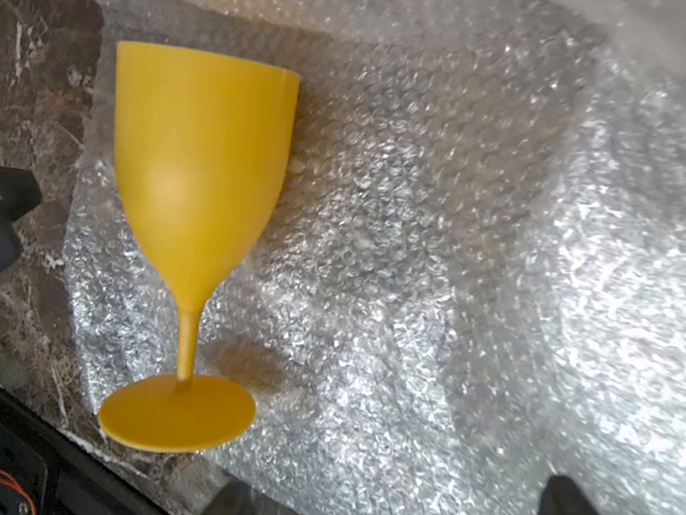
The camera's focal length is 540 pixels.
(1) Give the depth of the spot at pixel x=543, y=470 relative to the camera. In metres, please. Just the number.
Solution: 0.234
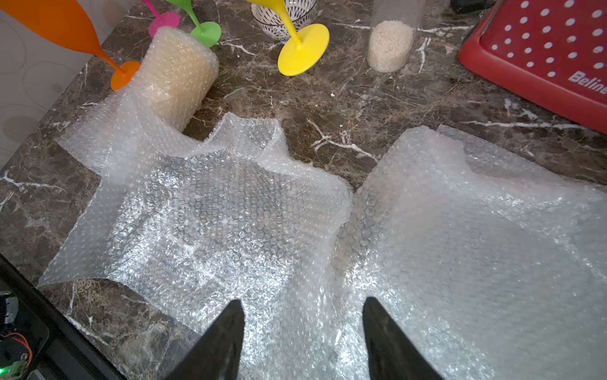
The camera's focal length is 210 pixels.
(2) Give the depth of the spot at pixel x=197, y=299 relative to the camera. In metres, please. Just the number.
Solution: 0.287
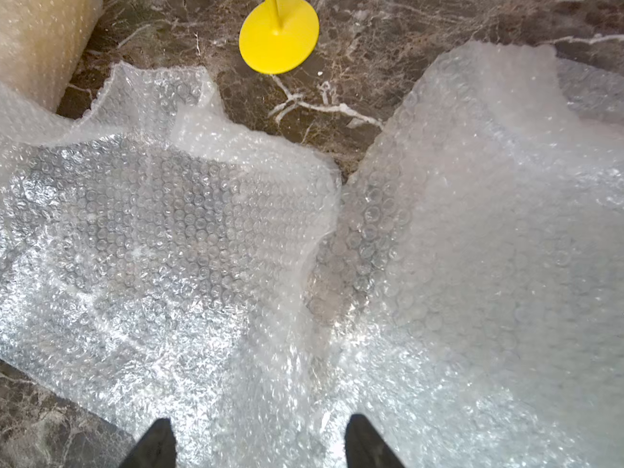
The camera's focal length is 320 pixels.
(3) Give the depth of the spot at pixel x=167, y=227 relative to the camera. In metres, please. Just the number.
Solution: 0.273
